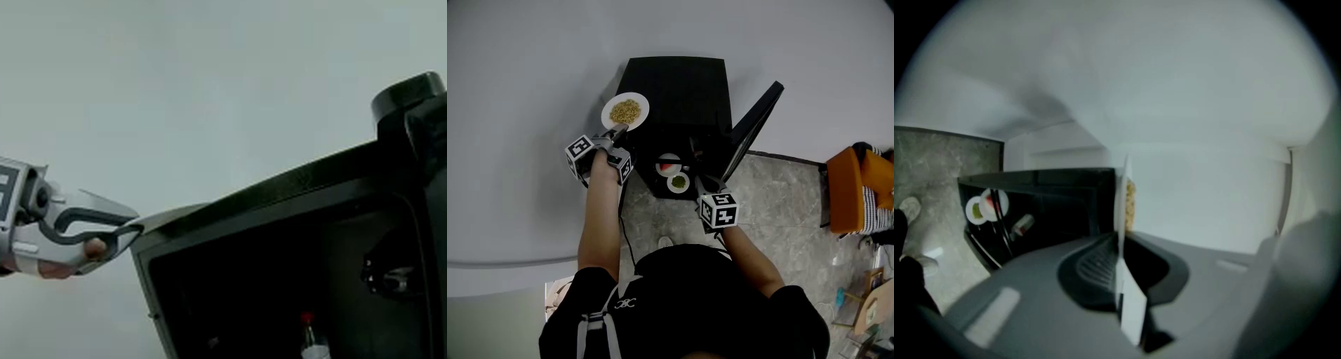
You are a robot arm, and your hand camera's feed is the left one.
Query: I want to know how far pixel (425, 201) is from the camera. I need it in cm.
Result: 9.6
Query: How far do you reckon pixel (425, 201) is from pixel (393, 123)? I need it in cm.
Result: 4.4
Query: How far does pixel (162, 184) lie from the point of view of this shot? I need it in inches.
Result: 30.6
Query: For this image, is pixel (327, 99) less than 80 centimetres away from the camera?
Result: Yep
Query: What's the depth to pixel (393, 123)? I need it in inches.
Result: 4.6
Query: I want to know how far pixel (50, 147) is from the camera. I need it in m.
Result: 0.609
